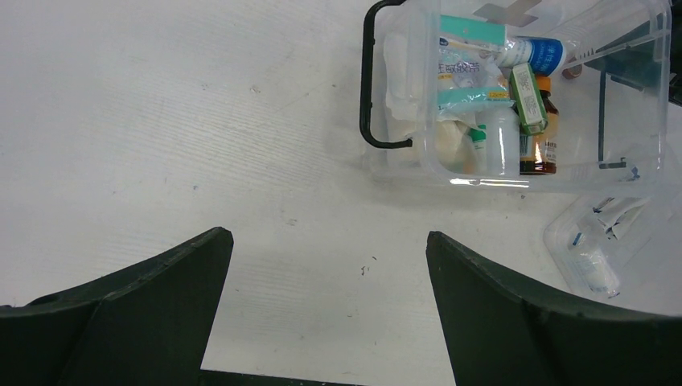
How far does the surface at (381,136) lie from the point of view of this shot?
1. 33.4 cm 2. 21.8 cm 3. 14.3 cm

1. 33.4 cm

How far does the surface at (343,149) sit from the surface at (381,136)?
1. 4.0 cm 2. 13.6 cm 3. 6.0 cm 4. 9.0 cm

1. 4.0 cm

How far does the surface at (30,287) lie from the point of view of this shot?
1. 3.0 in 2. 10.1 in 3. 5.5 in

2. 10.1 in

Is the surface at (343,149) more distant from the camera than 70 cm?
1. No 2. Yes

1. No

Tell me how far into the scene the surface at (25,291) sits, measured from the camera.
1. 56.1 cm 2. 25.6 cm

2. 25.6 cm

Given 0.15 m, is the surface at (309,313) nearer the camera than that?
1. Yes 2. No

2. No

